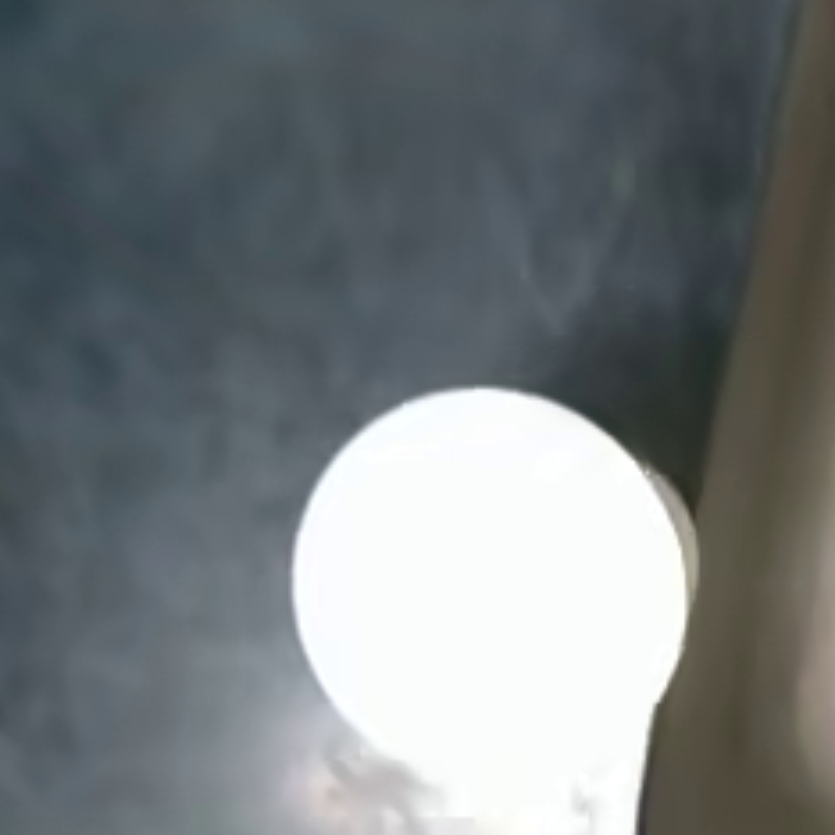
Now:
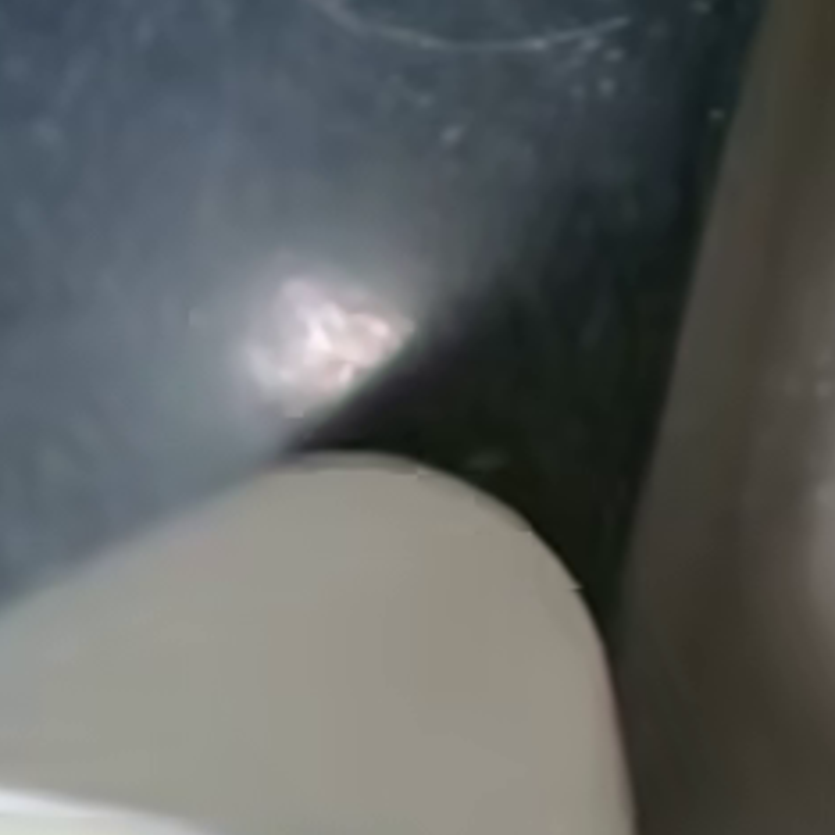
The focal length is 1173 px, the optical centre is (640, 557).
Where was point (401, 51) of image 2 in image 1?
[581, 360]
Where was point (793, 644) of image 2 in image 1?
[798, 788]
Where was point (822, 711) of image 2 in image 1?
out of view
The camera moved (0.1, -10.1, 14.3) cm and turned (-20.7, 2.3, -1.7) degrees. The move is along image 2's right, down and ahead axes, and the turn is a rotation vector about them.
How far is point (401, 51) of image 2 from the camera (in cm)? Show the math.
Match in image 1: (581, 360)
Lens distortion: small
Without the rotation = (581, 360) rotated by (20.7, -2.3, 1.7) degrees = (535, -131)
Disparity in y = -131 - 51 = -182 px
Pixels from centre = -131 - 557 = -688 px
Depth = (focal length * move down - pixels from centre * move ahead) / disparity = (1173 * (-10.1) - (-688) * 14.3) / (-182) = (-11847.3 - (-9838.4)) / (-182) = -2008.9 / (-182) = 11.0 cm
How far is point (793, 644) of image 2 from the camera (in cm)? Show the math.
Match in image 1: (798, 788)
Lens distortion: small
Without the rotation = (798, 788) rotated by (20.7, -2.3, 1.7) degrees = (749, 363)
Disparity in y = 363 - 644 = -281 px
Pixels from centre = 363 - 557 = -194 px
Depth = (focal length * move down - pixels from centre * move ahead) / disparity = (1173 * (-10.1) - (-194) * 14.3) / (-281) = (-11847.3 - (-2774.2)) / (-281) = -9073.1 / (-281) = 32.3 cm
